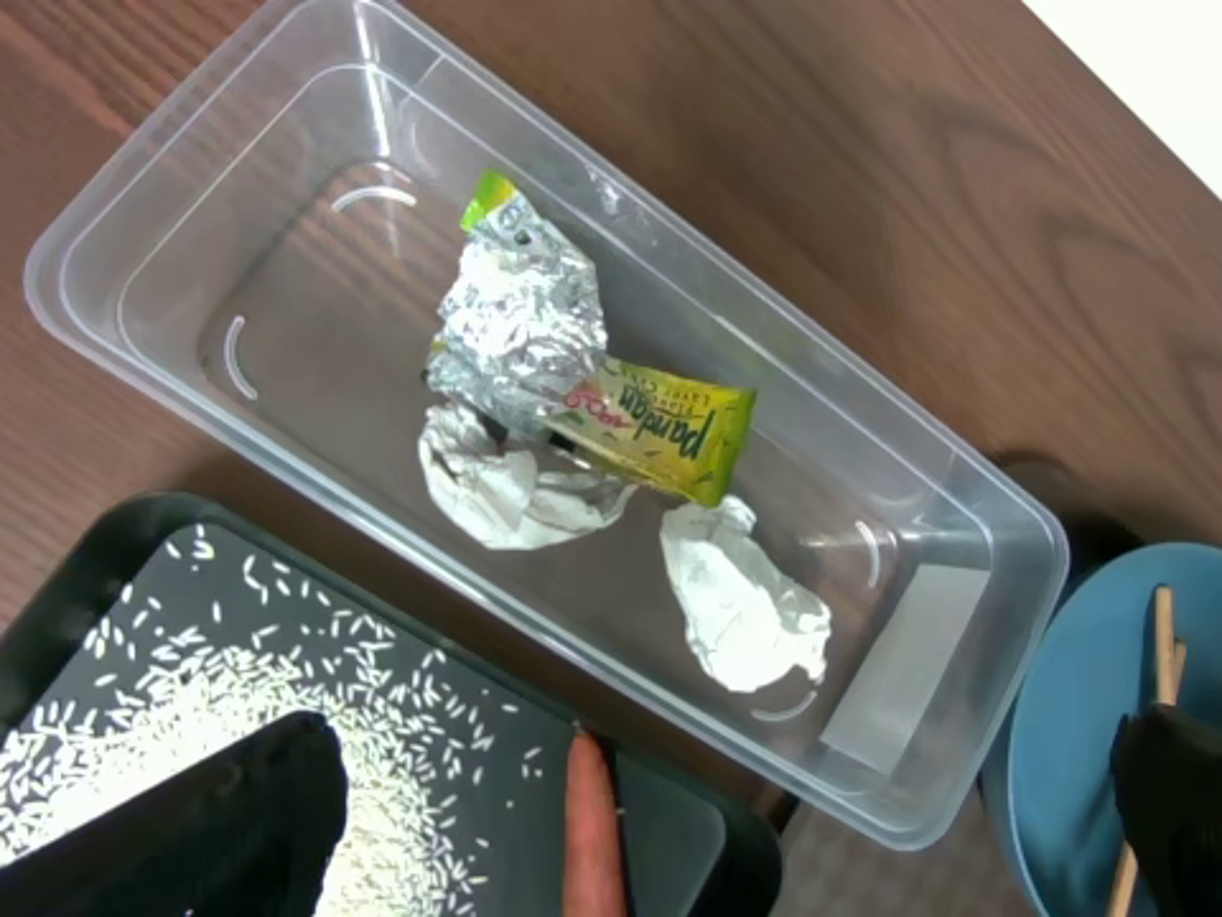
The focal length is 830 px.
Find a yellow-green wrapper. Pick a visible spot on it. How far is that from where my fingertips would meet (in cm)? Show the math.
Where the fingertips would meet: pixel (715, 753), depth ≈ 9.5 cm
Yellow-green wrapper: pixel (658, 424), depth ≈ 32.1 cm
Forward = object depth - fingertip depth = 32.1 - 9.5 = 22.6 cm
Right of the fingertips ≈ -2.4 cm
Down from the fingertips ≈ -4.8 cm
Distance = √(forward² + right² + down²) = √(22.6² + (-2.4)² + (-4.8)²) = 23.2 cm
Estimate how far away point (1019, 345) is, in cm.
43.2
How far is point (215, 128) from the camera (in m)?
0.23
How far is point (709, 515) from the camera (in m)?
0.33
